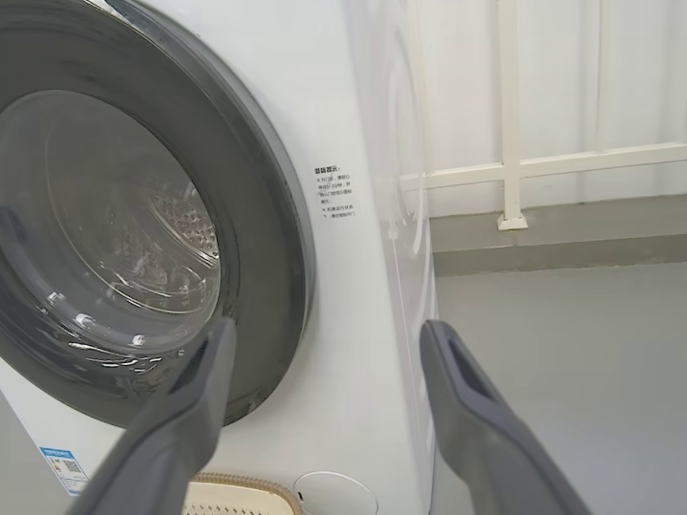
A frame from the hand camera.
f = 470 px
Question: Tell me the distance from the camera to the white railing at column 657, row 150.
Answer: 105.6 centimetres

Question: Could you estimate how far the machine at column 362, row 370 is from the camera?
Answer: 45.4 centimetres

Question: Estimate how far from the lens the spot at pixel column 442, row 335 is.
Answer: 9.4 centimetres

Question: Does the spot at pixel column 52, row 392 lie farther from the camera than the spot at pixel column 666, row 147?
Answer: no

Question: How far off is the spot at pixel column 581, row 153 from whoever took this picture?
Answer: 112.1 centimetres

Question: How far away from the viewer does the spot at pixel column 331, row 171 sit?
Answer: 37.3 centimetres

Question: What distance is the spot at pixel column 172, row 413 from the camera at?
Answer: 7.5 centimetres

